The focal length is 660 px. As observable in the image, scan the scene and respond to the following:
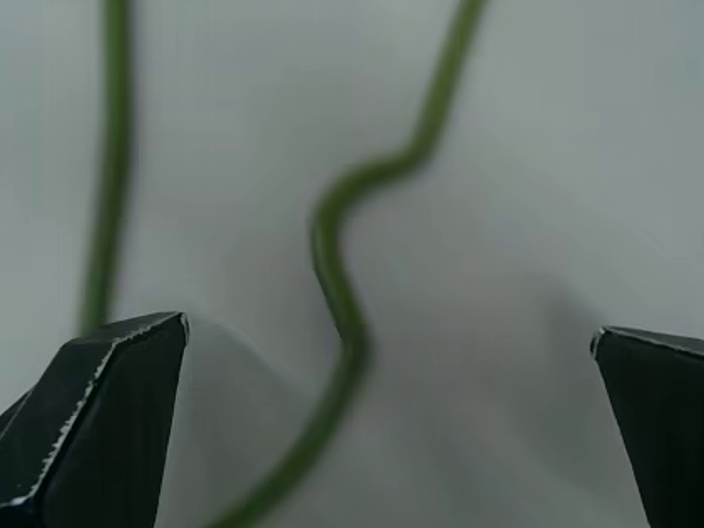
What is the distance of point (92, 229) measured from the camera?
0.119m

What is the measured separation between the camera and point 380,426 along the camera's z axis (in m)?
0.123

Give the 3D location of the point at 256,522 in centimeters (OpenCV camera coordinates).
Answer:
(-1.7, 4.5, 11.3)

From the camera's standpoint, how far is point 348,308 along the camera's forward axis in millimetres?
127

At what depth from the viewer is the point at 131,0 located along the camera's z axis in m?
0.131

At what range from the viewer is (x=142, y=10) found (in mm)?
131

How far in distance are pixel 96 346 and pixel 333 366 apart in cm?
5.7

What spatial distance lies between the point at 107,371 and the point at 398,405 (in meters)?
0.067

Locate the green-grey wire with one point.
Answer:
(353, 314)

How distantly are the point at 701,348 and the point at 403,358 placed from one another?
5.9 centimetres

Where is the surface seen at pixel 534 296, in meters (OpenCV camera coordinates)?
(0.038, 0.007, 0.137)

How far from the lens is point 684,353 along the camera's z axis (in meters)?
0.079

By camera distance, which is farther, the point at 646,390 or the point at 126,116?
the point at 126,116

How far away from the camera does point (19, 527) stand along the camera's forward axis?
0.055 m

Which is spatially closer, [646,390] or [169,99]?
[646,390]

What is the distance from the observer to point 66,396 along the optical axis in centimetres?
6.5

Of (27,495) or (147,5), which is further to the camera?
(147,5)
